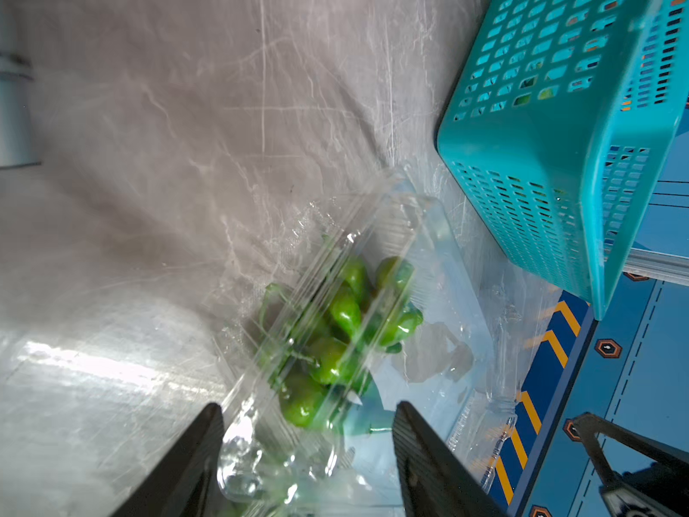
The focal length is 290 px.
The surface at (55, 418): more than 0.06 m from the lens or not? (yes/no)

Yes.

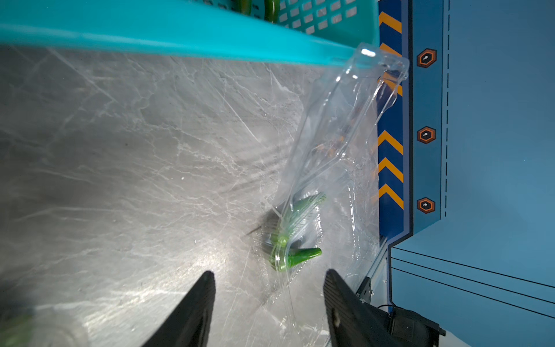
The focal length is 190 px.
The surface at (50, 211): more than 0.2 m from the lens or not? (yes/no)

No.

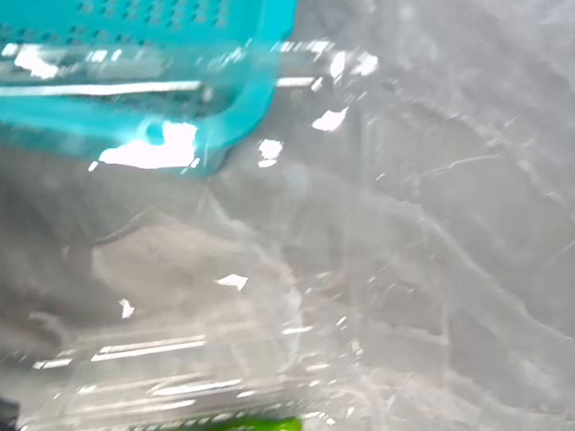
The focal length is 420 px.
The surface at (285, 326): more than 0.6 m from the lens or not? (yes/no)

No.

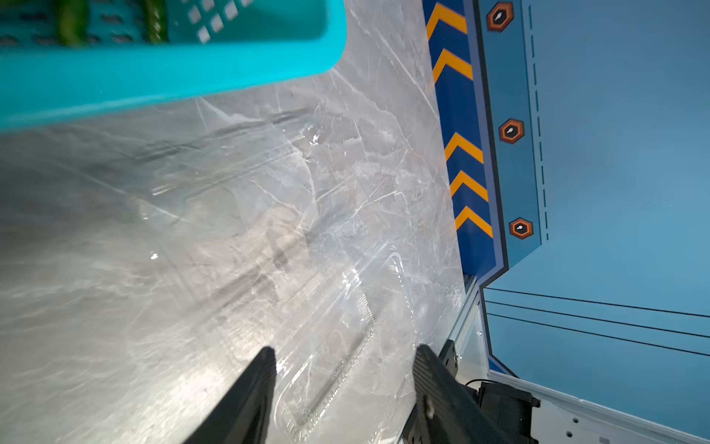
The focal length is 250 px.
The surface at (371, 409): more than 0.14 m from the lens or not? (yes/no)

Yes.

